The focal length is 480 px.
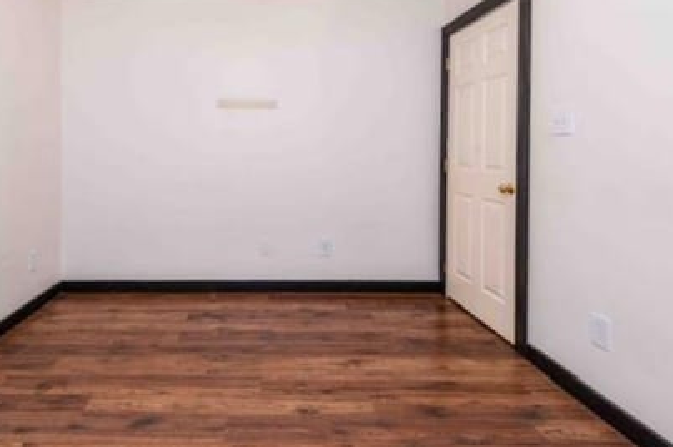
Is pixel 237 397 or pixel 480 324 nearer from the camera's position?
pixel 237 397

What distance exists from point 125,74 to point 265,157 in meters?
1.22

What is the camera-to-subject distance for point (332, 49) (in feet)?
11.5

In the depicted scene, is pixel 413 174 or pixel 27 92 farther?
pixel 413 174

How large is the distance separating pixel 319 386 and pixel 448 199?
178 centimetres

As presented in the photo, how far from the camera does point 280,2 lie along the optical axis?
343 cm

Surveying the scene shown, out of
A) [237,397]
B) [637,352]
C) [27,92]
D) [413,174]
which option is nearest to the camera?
[637,352]

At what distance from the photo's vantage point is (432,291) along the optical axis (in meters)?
3.74

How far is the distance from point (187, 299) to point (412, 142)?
2.04m

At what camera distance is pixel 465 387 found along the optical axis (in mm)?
2327

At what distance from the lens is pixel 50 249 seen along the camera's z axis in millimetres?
3458

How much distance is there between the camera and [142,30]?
345 centimetres

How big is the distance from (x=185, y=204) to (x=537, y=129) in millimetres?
2522

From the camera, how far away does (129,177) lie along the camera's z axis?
359 cm

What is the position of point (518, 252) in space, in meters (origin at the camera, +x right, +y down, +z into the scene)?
(0.98, 0.15, 2.60)

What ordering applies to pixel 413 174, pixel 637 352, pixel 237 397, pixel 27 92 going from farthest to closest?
pixel 413 174 > pixel 27 92 > pixel 237 397 > pixel 637 352

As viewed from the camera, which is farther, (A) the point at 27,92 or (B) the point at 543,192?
(A) the point at 27,92

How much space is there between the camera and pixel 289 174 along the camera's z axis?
3627 millimetres

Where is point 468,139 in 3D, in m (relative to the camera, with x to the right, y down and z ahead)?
(0.89, -0.57, 3.16)

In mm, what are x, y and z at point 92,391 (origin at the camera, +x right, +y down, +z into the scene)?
(-1110, 749, 2264)

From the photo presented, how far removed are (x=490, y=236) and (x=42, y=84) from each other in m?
3.15

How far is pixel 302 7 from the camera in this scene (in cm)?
344

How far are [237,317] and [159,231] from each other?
100 cm
